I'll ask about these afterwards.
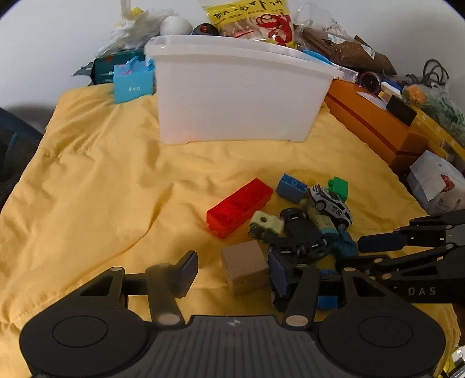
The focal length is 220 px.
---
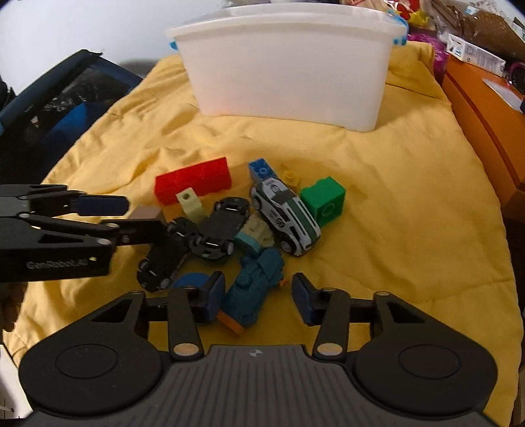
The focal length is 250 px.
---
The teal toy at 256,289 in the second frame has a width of 0.9 inches.
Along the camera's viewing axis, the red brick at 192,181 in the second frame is 8.3 inches out.
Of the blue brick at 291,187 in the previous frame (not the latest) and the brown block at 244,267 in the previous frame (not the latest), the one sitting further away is the blue brick.
